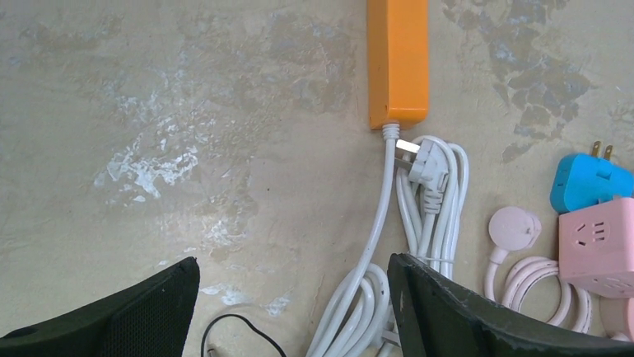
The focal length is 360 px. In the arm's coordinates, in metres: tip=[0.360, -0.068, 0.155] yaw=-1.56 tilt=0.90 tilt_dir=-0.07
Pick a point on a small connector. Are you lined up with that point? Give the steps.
Small connector: at (590, 181)
Going straight down, the gripper lands at: (287, 240)
Error right in the image ~ 0.264 m
Error up in the image ~ 0.053 m
Image right, in the arm's axes = (cos(yaw), sin(yaw)) = (cos(-1.56), sin(-1.56)) = (0.011, -1.000)
Image up, in the arm's axes = (-sin(yaw), cos(yaw)) = (1.000, 0.011)
Move = error right * image right + error up * image up = 0.264 * (0.011, -1.000) + 0.053 * (1.000, 0.011) = (0.056, -0.263) m
Target = tip + move = (0.360, -0.068) + (0.056, -0.263) = (0.416, -0.331) m
Distance to move = sqrt(0.056**2 + (-0.263)**2) = 0.269 m
Lined up (within 0.02 m)? 0.269 >= 0.02, so no
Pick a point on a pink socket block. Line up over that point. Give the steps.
Pink socket block: at (609, 257)
Going straight down, the gripper lands at: (287, 240)
Error right in the image ~ 0.237 m
Error up in the image ~ -0.009 m
Image right, in the arm's axes = (cos(yaw), sin(yaw)) = (cos(-1.56), sin(-1.56)) = (0.011, -1.000)
Image up, in the arm's axes = (-sin(yaw), cos(yaw)) = (1.000, 0.011)
Move = error right * image right + error up * image up = 0.237 * (0.011, -1.000) + (-0.009) * (1.000, 0.011) = (-0.006, -0.237) m
Target = tip + move = (0.360, -0.068) + (-0.006, -0.237) = (0.354, -0.305) m
Distance to move = sqrt((-0.006)**2 + (-0.237)**2) = 0.237 m
Lined up before the move (within 0.02 m)? 0.237 >= 0.02, so no
